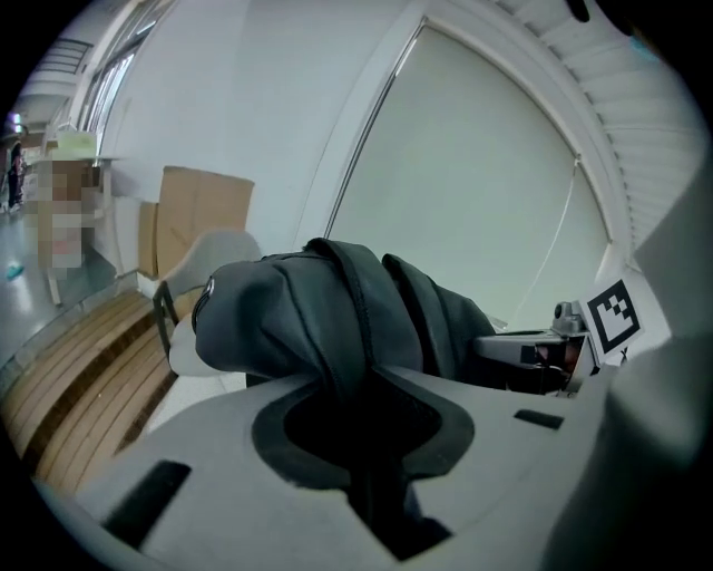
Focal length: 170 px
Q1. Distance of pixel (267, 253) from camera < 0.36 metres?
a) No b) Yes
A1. a

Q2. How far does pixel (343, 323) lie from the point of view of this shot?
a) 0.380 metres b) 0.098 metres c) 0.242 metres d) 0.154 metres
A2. b

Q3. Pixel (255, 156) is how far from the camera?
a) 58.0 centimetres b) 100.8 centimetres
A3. a

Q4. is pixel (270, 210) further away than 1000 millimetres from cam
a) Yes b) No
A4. b

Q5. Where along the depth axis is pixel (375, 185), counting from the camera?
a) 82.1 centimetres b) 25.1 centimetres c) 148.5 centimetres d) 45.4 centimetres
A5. a

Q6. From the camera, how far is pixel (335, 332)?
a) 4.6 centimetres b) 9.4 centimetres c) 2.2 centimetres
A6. b

